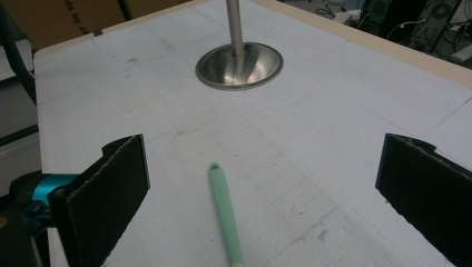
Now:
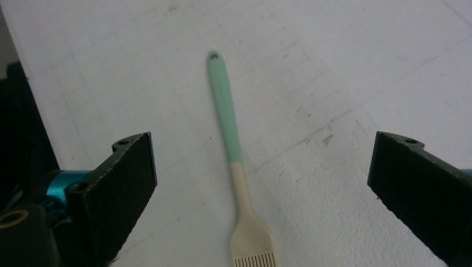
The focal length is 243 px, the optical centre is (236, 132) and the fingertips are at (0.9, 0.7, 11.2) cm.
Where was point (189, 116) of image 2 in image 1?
[192, 220]
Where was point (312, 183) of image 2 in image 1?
out of view
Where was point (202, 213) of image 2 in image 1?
out of view
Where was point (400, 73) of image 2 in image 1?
[372, 173]
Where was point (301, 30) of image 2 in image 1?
[285, 144]
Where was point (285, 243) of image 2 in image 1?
out of view
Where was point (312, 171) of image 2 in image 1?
out of view
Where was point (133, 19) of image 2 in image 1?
[147, 141]
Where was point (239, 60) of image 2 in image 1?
[236, 170]
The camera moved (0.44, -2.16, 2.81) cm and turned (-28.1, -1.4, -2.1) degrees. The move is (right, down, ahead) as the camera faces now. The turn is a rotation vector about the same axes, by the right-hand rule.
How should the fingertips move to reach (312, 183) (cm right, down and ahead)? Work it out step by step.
Match in image 1: out of view, so can't triangulate
Depth by eye ≈ 18.7 cm
Right of the camera = (x - centre x) · depth / focal length = (312 - 236) · 18.7 / 243 = 5.8 cm
Down from the camera = (y - centre y) · depth / focal length = (183 - 132) · 18.7 / 243 = 3.9 cm
Offset = (right, down, depth) - fingertips = (5.8, 3.9, 18.7) - (0.9, 0.7, 11.2) = (4.9, 3.2, 7.5) cm
Between the fingers? no
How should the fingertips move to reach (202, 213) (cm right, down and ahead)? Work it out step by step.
Match in image 1: out of view, so can't triangulate
Depth by eye ≈ 18.9 cm
Right of the camera = (x - centre x) · depth / focal length = (202 - 236) · 18.9 / 243 = -2.6 cm
Down from the camera = (y - centre y) · depth / focal length = (213 - 132) · 18.9 / 243 = 6.3 cm
Offset = (right, down, depth) - fingertips = (-2.6, 6.3, 18.9) - (0.9, 0.7, 11.2) = (-3.5, 5.6, 7.7) cm
Between the fingers? no
